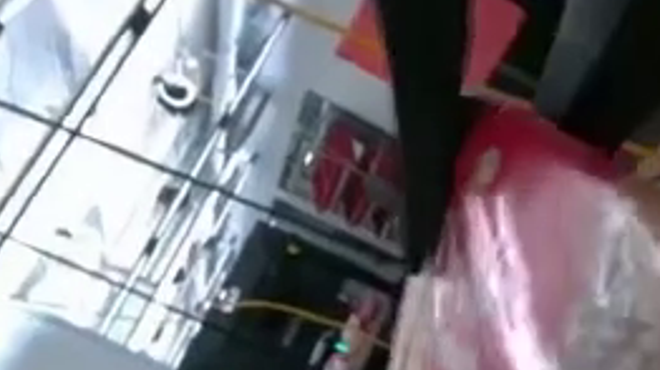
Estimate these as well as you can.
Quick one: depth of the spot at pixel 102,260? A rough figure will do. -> Approximately 178 in
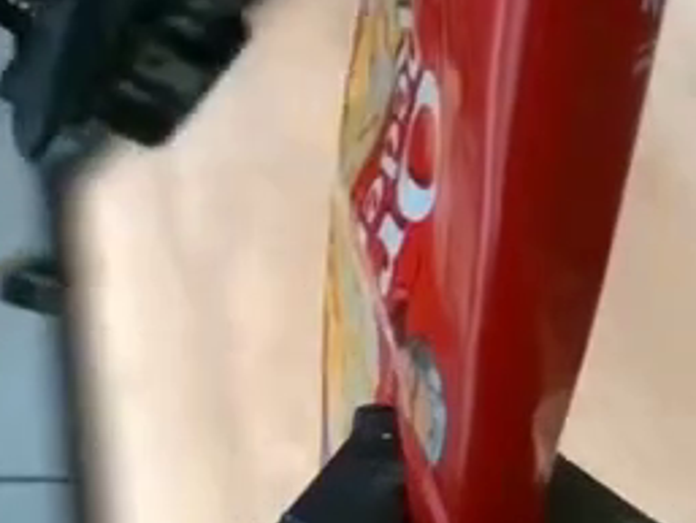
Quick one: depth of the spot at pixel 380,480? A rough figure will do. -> Approximately 3 in
